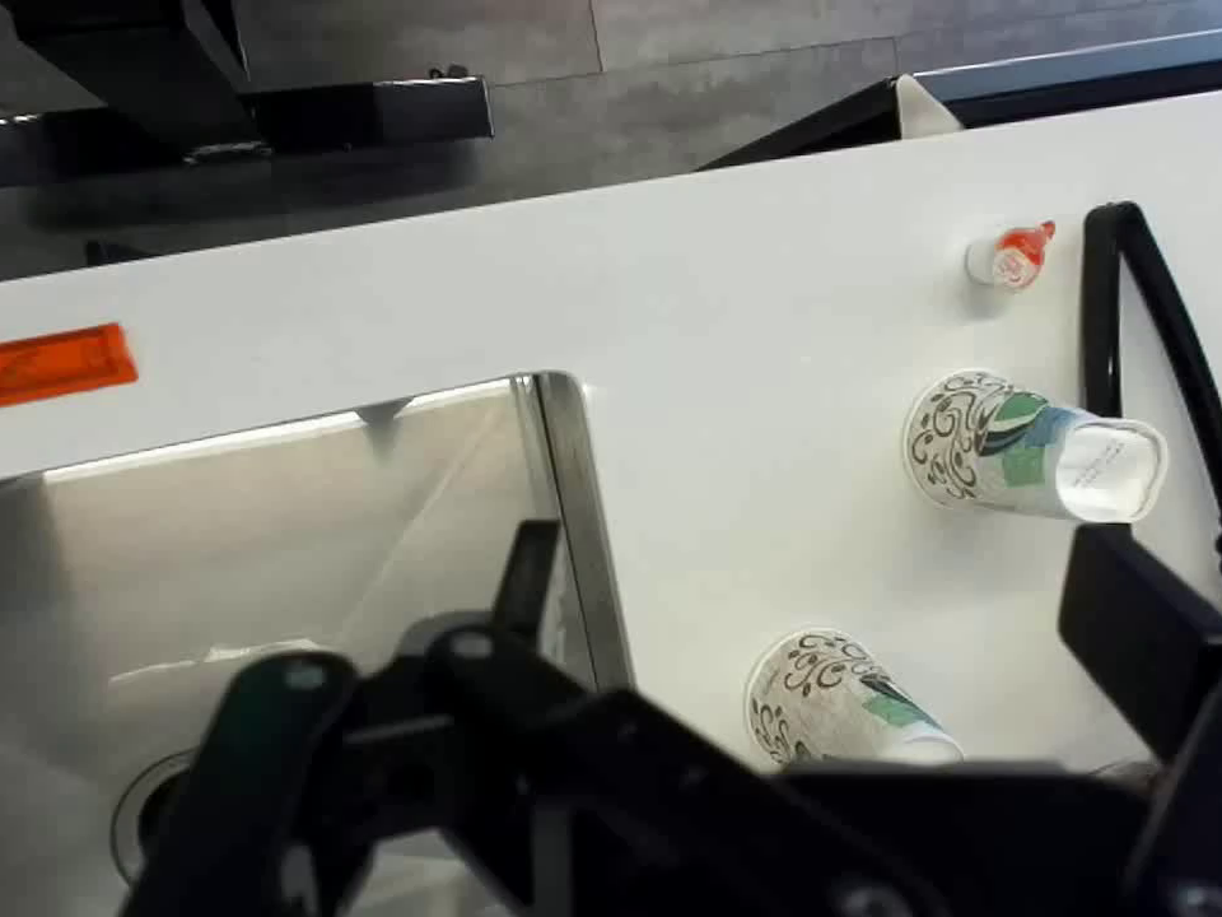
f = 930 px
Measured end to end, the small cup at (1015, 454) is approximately 130 millimetres.
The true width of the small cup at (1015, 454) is 59 millimetres.
